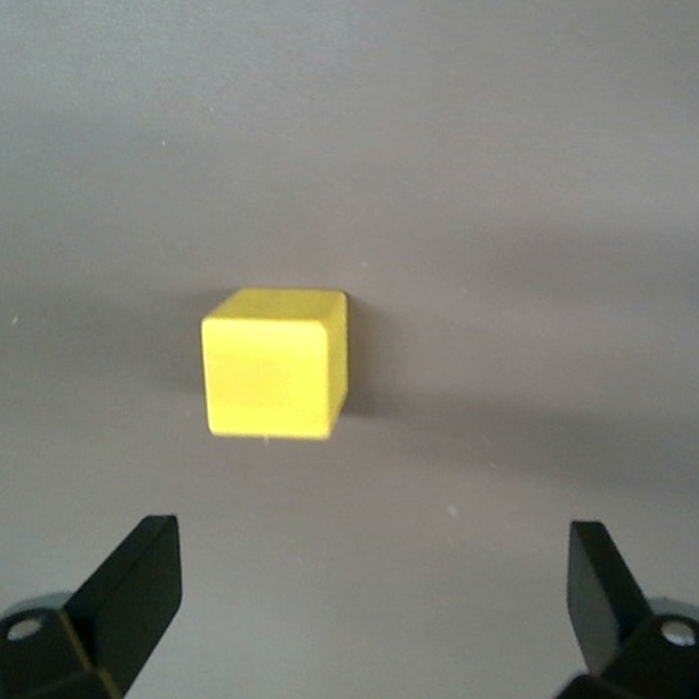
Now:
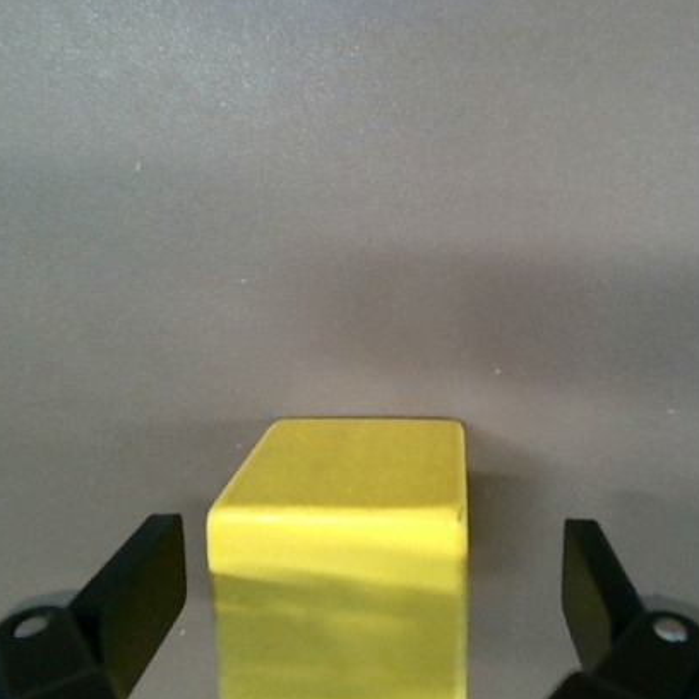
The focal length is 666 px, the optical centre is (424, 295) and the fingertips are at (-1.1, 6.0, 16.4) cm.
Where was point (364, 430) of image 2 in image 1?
[287, 293]
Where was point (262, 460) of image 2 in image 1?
[231, 302]
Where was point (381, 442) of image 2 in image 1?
[295, 298]
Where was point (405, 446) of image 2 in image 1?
[307, 299]
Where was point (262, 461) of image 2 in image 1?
[231, 303]
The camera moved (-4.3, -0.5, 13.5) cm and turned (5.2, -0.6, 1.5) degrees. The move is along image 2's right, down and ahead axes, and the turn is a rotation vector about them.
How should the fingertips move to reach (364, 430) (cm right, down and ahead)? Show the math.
In image 1: (287, 293)
Lens distortion: small
Corrected for the turn = (287, 293) rotated by (-5.2, 0.6, -1.5) degrees = (294, 357)
Shift in y = 357 − 430 = -73 px
Pixels from centre = 357 − 295 = 62 px
Depth = (focal length × move down − pixels from centre × move ahead) / shift = (666 × (-0.5) − 62 × 13.5) / (-73) = (-333 − 837) / (-73) = -1170 / (-73) = 16.0 cm
Right of the camera = (x − centre x) × depth / focal length = (364 − 424) × 16.0 / 666 = -1.4 cm
Down from the camera = (y − centre y) × depth / focal length = (430 − 295) × 16.0 / 666 = 3.2 cm
From the fingertips = (right, down, depth) − fingertips = (-1.4, 3.2, 16.0) − (-1.1, 6.0, 16.4) = (-0.3, -2.8, -0.4) cm
Between the fingers? no
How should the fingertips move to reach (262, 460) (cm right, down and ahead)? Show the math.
In image 1: (231, 302)
Lens distortion: small
Corrected for the turn = (231, 302) rotated by (-5.2, 0.6, -1.5) degrees = (239, 368)
Shift in y = 368 − 460 = -92 px
Pixels from centre = 368 − 295 = 73 px
Depth = (focal length × move down − pixels from centre × move ahead) / shift = (666 × (-0.5) − 73 × 13.5) / (-92) = (-333 − 985.5) / (-92) = -1318.5 / (-92) = 14.3 cm
Right of the camera = (x − centre x) × depth / focal length = (262 − 424) × 14.3 / 666 = -3.5 cm
Down from the camera = (y − centre y) × depth / focal length = (460 − 295) × 14.3 / 666 = 3.5 cm
From the fingertips = (right, down, depth) − fingertips = (-3.5, 3.5, 14.3) − (-1.1, 6.0, 16.4) = (-2.4, -2.5, -2.1) cm
Between the fingers? no
